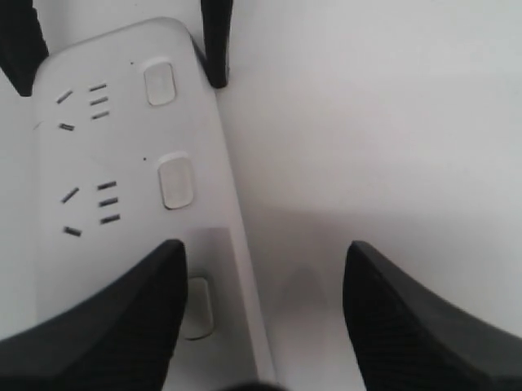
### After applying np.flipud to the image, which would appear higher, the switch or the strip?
the switch

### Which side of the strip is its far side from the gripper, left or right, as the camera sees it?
left

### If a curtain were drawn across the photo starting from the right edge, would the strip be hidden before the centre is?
no

